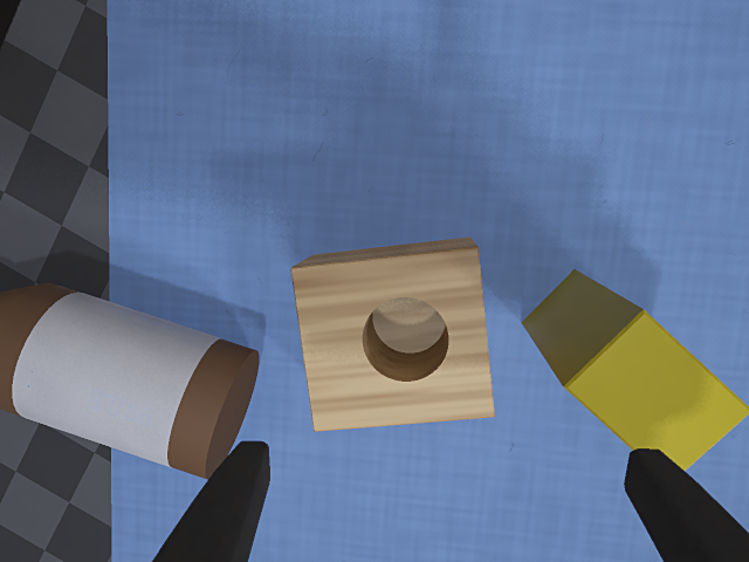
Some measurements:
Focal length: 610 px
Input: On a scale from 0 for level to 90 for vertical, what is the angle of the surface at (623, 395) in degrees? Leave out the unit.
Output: 0
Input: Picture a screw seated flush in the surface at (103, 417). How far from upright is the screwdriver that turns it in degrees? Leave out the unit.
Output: 11
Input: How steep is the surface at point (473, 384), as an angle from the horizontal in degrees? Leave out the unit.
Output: 0
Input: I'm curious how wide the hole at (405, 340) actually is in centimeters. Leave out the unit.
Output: 3.1
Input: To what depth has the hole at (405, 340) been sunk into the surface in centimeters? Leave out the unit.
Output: 3.9
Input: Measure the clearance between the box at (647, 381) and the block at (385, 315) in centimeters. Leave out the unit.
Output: 1.7
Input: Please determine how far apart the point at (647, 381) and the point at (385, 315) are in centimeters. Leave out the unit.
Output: 11.4
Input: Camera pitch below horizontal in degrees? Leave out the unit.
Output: 80
